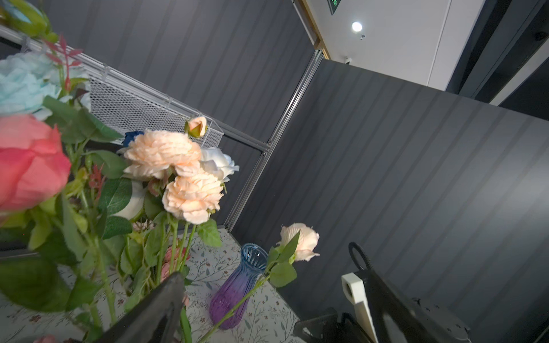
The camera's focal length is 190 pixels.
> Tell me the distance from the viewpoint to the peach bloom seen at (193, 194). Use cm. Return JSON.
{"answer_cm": 22.3}
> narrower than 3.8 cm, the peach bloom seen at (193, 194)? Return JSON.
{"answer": false}
